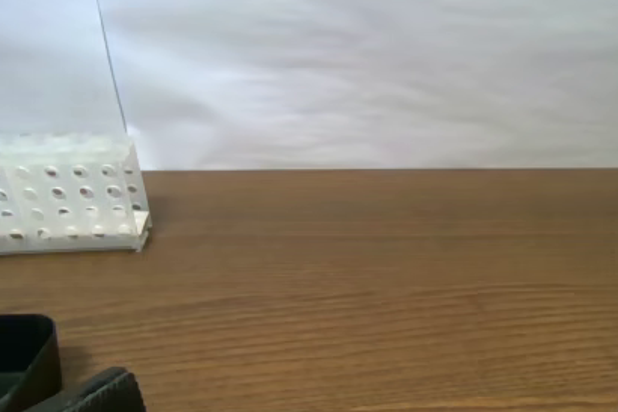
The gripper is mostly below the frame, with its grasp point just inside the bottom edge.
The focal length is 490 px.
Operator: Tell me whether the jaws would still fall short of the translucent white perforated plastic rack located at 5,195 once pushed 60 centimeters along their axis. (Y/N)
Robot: N.
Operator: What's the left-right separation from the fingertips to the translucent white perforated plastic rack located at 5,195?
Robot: 33.2 centimeters to the left.
